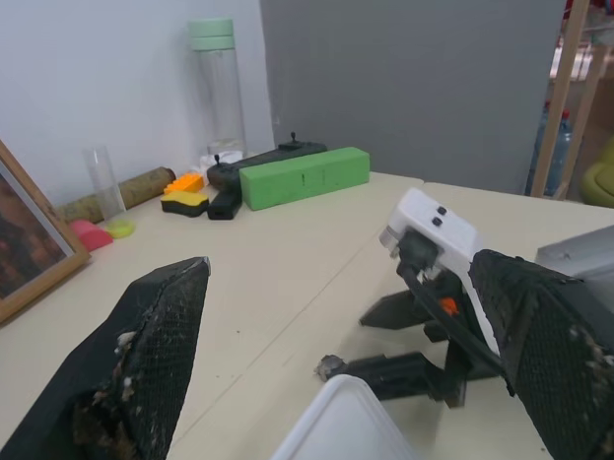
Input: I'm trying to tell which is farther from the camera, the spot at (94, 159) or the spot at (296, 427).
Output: spot at (94, 159)
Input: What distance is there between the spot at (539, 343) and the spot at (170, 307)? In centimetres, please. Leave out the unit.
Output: 7.0
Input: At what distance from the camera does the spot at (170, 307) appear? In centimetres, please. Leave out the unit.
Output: 7.4
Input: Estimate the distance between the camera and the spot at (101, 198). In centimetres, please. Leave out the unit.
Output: 51.0
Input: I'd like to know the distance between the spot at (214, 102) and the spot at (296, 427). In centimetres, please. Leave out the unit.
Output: 63.7
